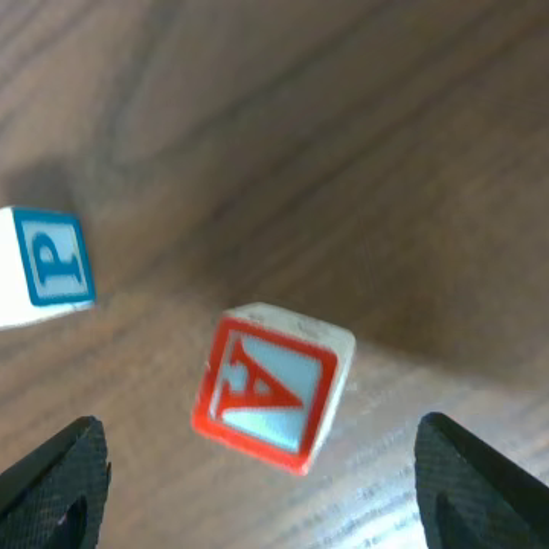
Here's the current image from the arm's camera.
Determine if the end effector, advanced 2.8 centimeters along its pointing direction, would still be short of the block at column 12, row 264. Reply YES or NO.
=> YES
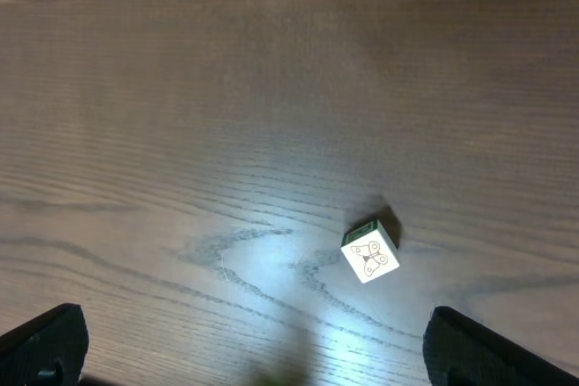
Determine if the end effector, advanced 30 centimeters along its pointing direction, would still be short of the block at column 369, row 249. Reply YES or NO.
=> NO
